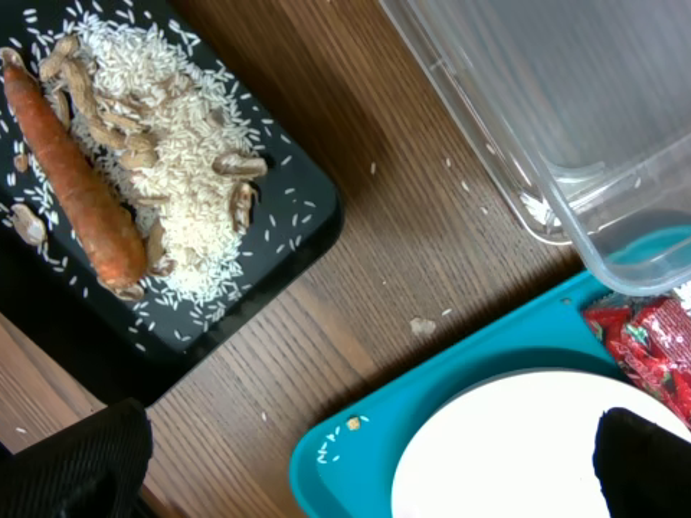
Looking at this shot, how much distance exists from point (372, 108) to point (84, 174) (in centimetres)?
15.7

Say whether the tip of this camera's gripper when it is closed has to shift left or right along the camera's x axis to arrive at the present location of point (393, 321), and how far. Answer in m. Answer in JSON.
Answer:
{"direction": "right", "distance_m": 0.024}

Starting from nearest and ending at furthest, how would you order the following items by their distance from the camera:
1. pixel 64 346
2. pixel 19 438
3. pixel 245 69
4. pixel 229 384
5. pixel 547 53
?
pixel 547 53
pixel 245 69
pixel 64 346
pixel 229 384
pixel 19 438

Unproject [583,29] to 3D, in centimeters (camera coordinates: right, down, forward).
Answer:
(11.7, -11.3, 22.1)

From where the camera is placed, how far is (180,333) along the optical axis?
29.9cm

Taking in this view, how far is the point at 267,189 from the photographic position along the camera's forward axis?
265 millimetres

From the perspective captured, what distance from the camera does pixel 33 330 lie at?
0.270m

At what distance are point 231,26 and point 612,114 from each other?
202 millimetres

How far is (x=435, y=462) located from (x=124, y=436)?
0.246 meters

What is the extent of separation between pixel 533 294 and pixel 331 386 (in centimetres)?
13.6

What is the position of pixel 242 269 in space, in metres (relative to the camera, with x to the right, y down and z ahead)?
(-0.060, 0.006, 0.281)

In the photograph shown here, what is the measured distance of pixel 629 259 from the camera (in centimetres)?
23.3

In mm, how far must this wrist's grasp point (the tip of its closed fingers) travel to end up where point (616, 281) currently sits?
105

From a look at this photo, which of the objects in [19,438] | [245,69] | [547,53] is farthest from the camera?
[19,438]

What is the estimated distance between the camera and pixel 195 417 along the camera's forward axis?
0.319 m

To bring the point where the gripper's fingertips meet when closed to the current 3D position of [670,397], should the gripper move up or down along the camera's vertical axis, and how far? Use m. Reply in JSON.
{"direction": "down", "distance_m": 0.041}

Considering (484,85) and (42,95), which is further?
(42,95)

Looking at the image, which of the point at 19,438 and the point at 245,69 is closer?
the point at 245,69

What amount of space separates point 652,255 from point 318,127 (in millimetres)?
188

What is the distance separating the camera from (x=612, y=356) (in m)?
0.255

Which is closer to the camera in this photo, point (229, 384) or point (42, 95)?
point (42, 95)

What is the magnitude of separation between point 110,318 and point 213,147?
132mm

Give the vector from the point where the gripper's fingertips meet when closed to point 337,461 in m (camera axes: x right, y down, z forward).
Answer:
(-0.010, 0.100, 0.215)

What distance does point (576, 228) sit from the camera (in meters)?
0.148

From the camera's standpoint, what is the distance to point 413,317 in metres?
0.278

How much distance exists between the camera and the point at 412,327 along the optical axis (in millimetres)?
280

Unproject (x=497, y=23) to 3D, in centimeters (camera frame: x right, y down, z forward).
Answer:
(7.5, -11.7, 22.6)
